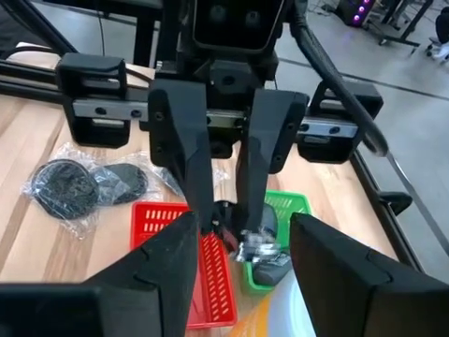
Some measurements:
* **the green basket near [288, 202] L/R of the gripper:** Right
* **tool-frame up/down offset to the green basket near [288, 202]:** Down: 6.3 inches
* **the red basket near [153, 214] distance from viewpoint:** 15.8 inches
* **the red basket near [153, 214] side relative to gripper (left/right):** Left
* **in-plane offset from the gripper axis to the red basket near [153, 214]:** Left: 3.6 inches, down: 5.6 inches
